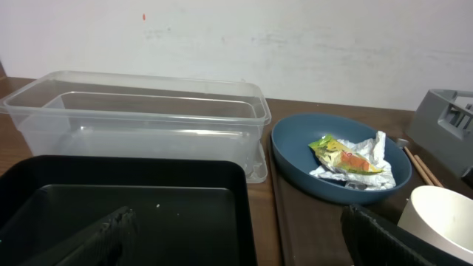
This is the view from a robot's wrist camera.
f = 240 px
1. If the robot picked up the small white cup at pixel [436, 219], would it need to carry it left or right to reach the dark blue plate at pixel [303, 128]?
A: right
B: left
B
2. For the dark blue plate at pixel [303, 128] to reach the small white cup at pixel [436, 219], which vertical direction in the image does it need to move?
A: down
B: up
A
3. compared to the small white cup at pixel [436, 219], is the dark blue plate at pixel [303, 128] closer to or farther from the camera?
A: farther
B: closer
A
